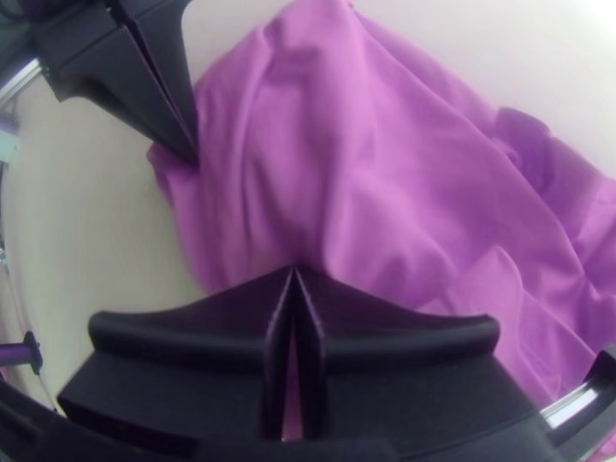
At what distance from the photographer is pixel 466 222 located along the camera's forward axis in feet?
0.312

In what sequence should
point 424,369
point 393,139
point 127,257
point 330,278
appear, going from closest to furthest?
point 424,369 → point 330,278 → point 393,139 → point 127,257

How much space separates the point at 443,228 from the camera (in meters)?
0.096

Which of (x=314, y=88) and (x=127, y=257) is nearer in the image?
(x=314, y=88)

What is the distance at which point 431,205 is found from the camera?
100 mm

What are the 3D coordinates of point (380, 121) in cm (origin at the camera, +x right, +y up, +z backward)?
(2.9, 4.3, -11.0)

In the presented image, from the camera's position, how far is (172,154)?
12.1 centimetres

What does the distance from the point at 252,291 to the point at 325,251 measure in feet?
0.095

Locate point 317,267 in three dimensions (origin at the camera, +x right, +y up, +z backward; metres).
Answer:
(0.003, -0.012, -0.095)

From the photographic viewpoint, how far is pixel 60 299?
202 mm

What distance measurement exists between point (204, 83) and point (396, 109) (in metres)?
0.090

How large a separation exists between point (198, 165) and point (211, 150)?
0.012 meters

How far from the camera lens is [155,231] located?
17.1 cm

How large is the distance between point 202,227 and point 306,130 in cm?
6.1

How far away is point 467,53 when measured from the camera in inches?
5.00

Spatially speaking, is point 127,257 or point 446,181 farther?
point 127,257

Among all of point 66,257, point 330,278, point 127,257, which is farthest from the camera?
point 66,257

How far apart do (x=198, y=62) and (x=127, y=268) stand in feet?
0.507

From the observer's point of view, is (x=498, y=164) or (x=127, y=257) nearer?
(x=498, y=164)

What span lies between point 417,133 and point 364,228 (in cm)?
5.0

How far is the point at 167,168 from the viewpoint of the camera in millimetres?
130

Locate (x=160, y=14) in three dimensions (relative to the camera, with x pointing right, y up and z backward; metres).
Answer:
(-0.057, 0.082, -0.080)

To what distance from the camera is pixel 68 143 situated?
0.216 metres
